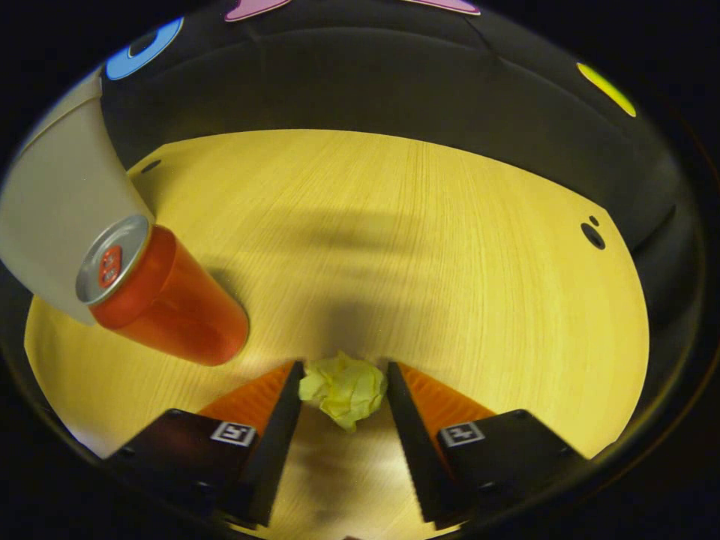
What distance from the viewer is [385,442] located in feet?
0.388

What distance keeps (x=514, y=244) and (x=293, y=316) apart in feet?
0.811

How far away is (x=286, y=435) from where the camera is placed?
7.6 centimetres

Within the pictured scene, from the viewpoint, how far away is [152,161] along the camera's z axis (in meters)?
0.344

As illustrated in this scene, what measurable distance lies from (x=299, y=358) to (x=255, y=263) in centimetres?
10.3

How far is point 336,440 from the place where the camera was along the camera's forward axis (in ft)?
0.386

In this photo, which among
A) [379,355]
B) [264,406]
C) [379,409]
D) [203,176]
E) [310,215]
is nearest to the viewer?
[264,406]

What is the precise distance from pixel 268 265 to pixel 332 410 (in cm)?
14.4

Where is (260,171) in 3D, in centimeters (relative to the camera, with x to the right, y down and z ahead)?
(-13.3, -15.6, 28.5)

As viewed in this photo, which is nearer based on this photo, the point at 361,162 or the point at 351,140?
the point at 361,162

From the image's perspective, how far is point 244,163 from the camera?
30.1 centimetres

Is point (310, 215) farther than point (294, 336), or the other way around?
point (310, 215)

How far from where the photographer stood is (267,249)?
0.210m

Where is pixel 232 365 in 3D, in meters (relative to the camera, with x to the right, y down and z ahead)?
(-0.094, 0.082, 0.148)

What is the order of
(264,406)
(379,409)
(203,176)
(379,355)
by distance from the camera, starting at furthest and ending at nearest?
(203,176)
(379,355)
(379,409)
(264,406)

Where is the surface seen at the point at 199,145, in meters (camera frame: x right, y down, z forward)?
(-0.329, -0.306, 0.358)

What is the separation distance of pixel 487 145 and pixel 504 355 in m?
0.368

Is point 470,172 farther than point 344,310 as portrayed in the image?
Yes

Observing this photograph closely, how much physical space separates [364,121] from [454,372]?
421 mm

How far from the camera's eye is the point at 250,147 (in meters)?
0.332

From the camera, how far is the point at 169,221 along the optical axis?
0.231 meters

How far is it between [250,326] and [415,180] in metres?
0.264

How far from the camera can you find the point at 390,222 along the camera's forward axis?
236 mm
